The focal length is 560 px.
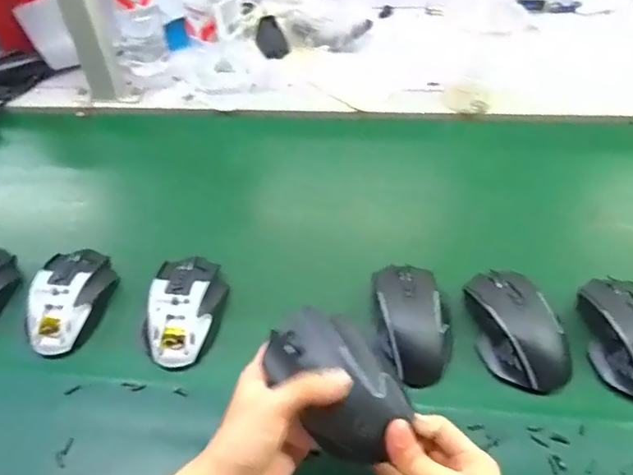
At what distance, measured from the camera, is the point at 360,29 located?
0.83 meters

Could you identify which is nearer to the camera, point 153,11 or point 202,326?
point 202,326

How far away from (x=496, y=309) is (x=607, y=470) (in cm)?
14.5

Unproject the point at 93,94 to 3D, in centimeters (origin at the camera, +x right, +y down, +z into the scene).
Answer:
(-31.7, -20.1, 76.8)

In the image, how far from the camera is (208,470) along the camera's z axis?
35.1 cm

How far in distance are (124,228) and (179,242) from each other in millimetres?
88

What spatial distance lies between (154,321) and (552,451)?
0.35 m

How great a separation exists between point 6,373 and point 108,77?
41.1cm

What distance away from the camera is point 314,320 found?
0.40 metres

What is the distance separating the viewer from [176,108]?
0.78 m

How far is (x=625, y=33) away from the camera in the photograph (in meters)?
0.87

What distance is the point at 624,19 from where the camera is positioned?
0.89m

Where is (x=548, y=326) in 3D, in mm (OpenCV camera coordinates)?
(198, 76, 506)

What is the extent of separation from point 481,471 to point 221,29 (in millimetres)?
540

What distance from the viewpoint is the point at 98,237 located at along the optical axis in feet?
2.78

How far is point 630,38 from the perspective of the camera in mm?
864

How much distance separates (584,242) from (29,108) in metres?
0.83

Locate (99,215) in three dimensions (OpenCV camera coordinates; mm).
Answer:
(-334, -34, 838)

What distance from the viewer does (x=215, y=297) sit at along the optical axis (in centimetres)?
53.5
